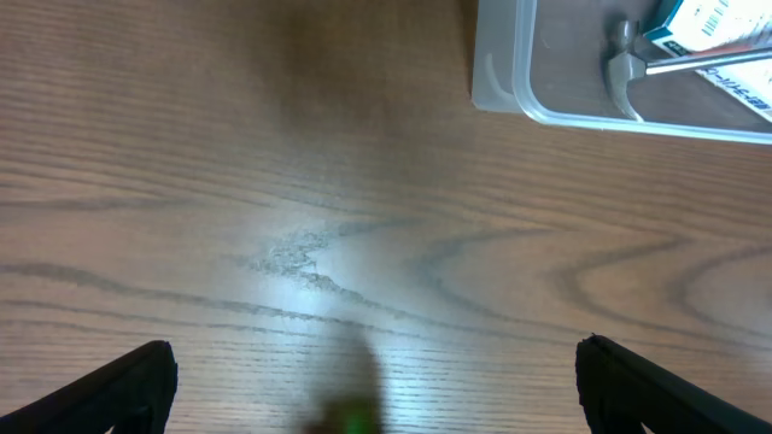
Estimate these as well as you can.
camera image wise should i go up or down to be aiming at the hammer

up

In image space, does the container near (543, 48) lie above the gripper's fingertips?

yes

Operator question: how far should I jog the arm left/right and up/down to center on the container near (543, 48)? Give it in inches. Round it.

4 right and 2 up

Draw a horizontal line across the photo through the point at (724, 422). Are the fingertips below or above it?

above

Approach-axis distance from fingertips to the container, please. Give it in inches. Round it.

8

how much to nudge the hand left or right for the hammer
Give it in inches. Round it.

6 right

